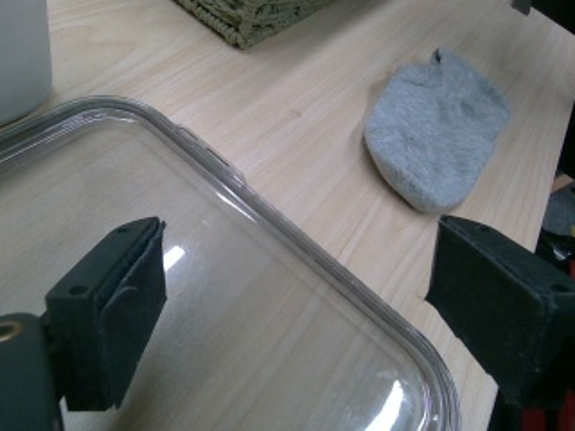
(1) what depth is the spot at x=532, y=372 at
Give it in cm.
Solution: I'd say 7.3 centimeters.
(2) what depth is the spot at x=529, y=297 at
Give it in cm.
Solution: I'd say 7.1 centimeters.
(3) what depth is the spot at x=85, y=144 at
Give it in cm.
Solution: I'd say 15.7 centimeters.
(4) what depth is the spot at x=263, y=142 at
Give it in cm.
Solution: I'd say 19.6 centimeters.
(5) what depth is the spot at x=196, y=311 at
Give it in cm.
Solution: I'd say 13.9 centimeters.
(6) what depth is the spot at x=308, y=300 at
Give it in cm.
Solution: I'd say 15.7 centimeters.
